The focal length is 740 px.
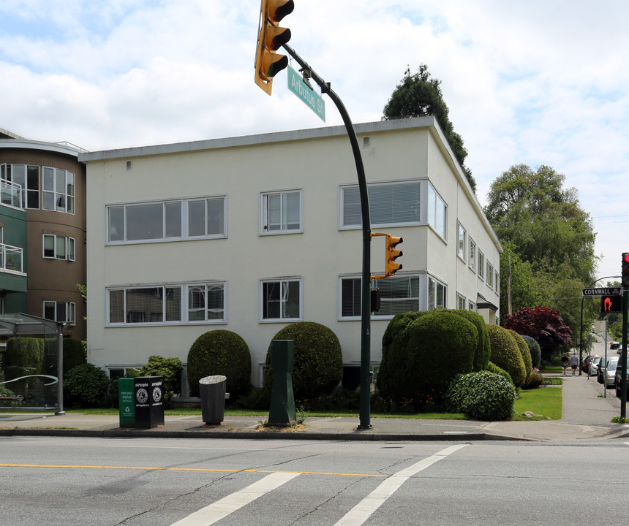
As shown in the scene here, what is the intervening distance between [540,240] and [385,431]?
51169 millimetres

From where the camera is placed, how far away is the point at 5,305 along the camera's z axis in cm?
3212

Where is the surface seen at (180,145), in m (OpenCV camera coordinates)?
(-4.32, -3.78, 23.72)

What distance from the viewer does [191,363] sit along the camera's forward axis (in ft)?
71.4

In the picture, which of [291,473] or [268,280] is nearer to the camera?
[291,473]

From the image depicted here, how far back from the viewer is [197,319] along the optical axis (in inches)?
917

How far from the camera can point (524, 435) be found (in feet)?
45.7

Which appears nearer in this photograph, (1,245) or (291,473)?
(291,473)

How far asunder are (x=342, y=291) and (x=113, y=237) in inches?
328

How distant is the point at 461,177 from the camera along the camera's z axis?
2641 cm

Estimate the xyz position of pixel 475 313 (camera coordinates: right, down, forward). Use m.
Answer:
(4.63, 1.47, 21.25)

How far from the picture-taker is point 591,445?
1259 cm

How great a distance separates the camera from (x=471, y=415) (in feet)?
55.6

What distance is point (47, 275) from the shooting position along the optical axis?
113ft

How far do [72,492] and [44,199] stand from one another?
94.5 feet

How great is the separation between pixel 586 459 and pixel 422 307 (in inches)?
416

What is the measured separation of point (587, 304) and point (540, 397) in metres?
43.0

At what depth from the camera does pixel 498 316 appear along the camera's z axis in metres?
40.2

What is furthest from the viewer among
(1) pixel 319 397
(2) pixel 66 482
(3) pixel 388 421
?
(1) pixel 319 397

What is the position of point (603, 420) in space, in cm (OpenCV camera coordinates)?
(657, 359, 1677)

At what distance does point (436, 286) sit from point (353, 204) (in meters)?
3.57

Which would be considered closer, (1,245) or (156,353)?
(156,353)

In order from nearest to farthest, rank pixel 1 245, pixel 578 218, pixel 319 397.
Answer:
pixel 319 397 → pixel 1 245 → pixel 578 218
